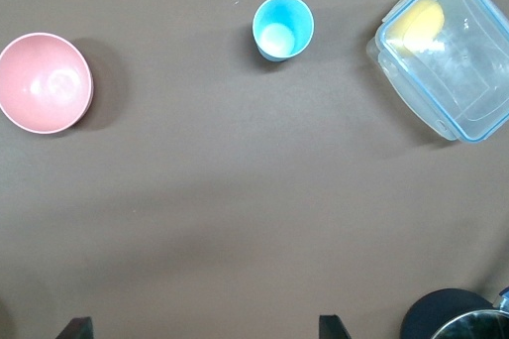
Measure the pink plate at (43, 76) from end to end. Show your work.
Real span ≈ 13.9 cm
Opposite edges: (8, 117), (77, 48)
Span in the image = √((77 - 8)² + (117 - 48)²) = 98 px
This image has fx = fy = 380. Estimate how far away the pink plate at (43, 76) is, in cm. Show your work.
Depth = focal length × real span / span in the image = 380 × 13.9 / 98 = 53.9 cm
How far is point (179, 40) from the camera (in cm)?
55.9
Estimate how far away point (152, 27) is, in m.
0.558
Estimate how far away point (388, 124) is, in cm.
56.8
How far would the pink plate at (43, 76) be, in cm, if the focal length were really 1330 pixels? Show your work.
Depth = focal length × real span / span in the image = 1330 × 13.9 / 98 = 188.6 cm
